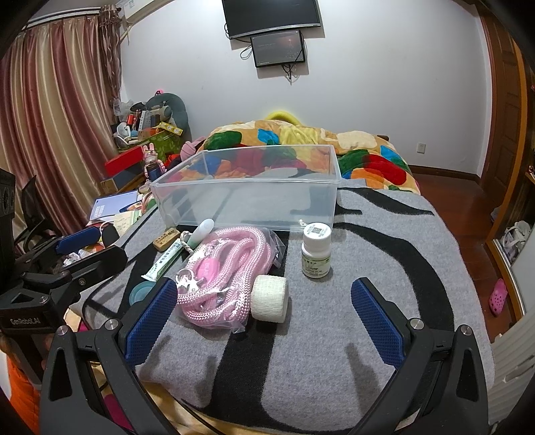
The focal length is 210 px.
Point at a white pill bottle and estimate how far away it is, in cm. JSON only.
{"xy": [314, 248], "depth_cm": 17.4}
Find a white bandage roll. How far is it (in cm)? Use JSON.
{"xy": [270, 290], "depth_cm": 14.5}
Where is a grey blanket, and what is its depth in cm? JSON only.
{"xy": [309, 373], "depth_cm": 11.6}
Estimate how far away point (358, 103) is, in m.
1.35
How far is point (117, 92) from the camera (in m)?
1.43
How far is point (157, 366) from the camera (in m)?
0.13
